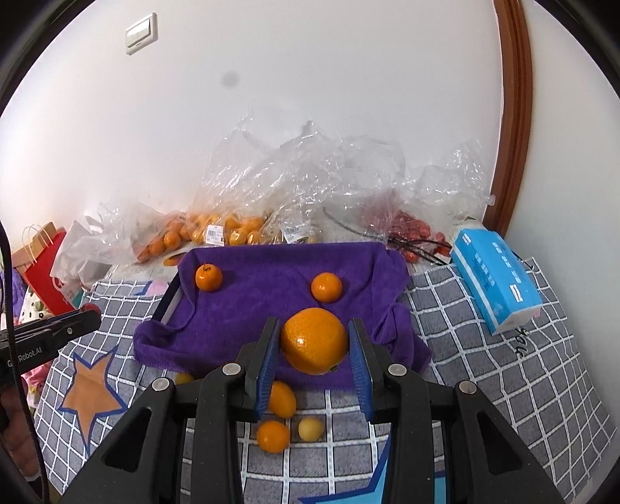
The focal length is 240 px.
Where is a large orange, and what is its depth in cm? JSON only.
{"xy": [314, 340], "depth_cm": 10.5}
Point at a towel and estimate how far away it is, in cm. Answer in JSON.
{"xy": [271, 310], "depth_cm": 31.5}
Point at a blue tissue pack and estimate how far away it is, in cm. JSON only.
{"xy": [496, 279], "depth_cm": 23.9}
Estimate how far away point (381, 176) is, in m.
0.30
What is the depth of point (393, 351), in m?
0.24
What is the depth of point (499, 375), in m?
0.19
